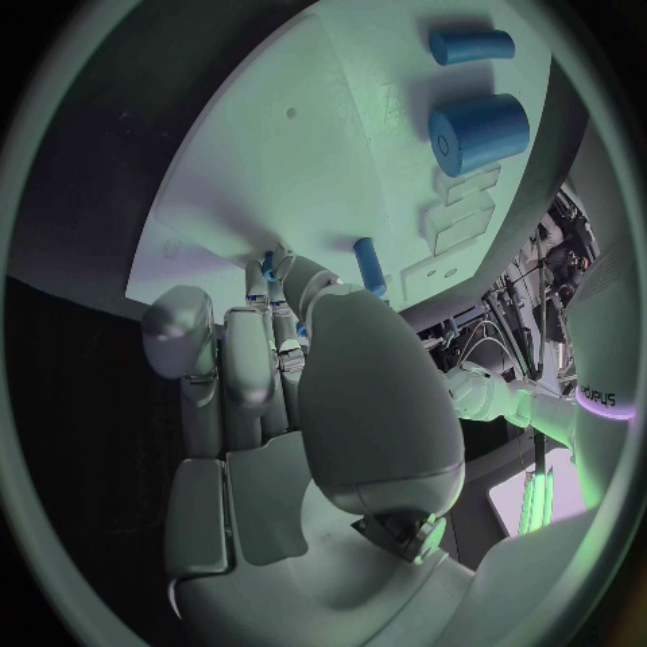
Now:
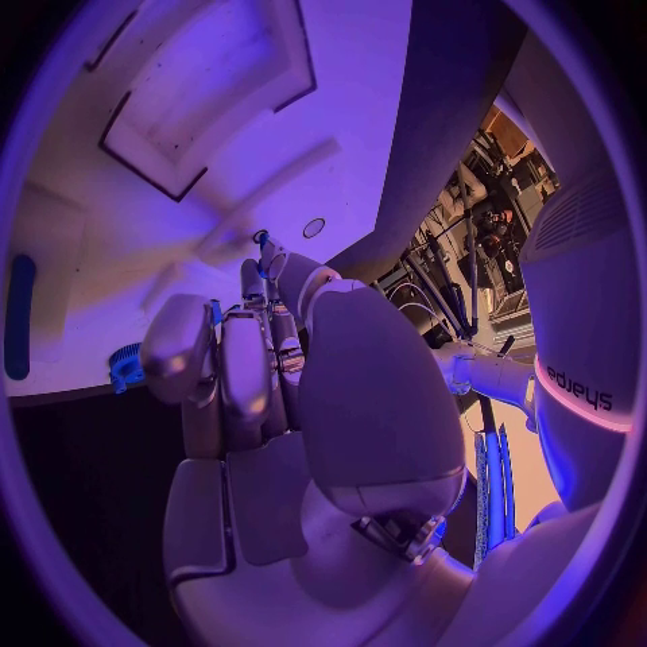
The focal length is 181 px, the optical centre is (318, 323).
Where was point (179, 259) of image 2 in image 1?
[395, 273]
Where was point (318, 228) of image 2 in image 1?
[451, 273]
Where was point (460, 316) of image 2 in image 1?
[528, 358]
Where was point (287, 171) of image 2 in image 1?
[454, 247]
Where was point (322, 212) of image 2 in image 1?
[456, 265]
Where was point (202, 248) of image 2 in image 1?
[407, 271]
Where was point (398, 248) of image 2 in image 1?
[482, 290]
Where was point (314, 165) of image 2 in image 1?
[465, 245]
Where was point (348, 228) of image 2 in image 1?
[461, 274]
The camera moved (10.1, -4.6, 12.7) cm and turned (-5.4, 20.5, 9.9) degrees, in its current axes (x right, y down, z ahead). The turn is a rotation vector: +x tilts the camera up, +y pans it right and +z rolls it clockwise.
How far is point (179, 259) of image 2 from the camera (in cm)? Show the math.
In image 1: (395, 273)
Lens distortion: too large to triangulate
Depth: about 9.9 cm
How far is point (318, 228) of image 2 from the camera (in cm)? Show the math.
In image 1: (451, 273)
Lens distortion: too large to triangulate
Depth: about 16.2 cm
